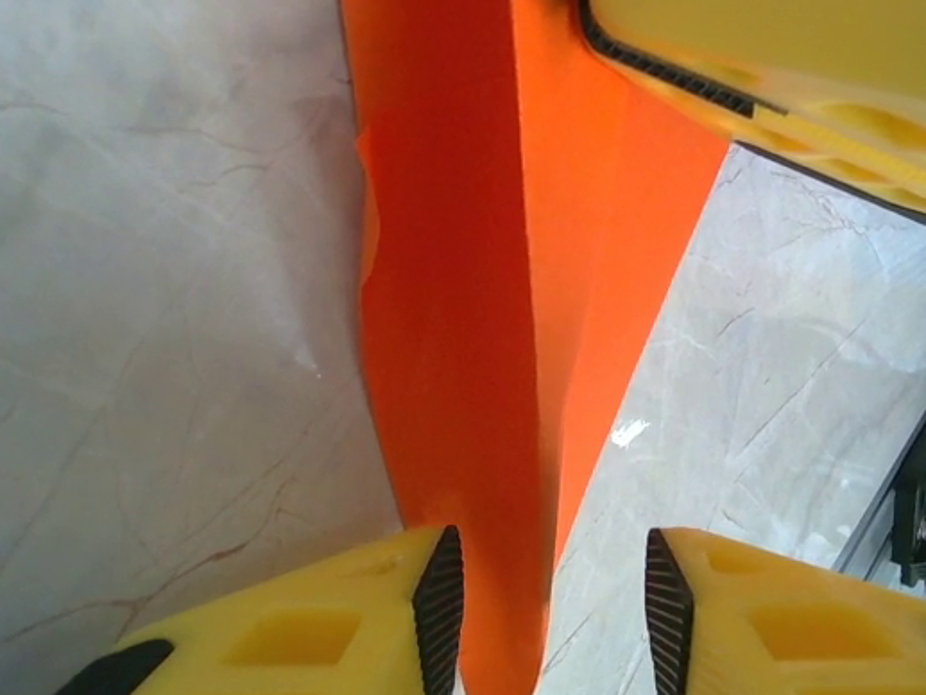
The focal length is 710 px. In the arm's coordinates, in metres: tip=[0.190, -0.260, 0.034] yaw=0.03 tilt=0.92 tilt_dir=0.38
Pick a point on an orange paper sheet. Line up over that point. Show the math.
Orange paper sheet: pixel (452, 45)
Going straight down, the gripper lands at: (530, 554)
Error right in the picture ≈ -0.011 m
Error up in the picture ≈ 0.064 m
Picture right, in the arm's axes = (cos(yaw), sin(yaw)) = (cos(0.03), sin(0.03)) = (1.000, 0.030)
Picture up, in the arm's axes = (-sin(yaw), cos(yaw)) = (-0.030, 1.000)
Move = error right × picture right + error up × picture up = -0.011 × (1.000, 0.030) + 0.064 × (-0.030, 1.000) = (-0.013, 0.064) m
Goal = tip + move = (0.190, -0.260) + (-0.013, 0.064) = (0.177, -0.196) m
Length of the move = √((-0.013)² + 0.064²) = 0.065 m
Lined up already (within 0.02 m)? 0.065 ≥ 0.02, so no
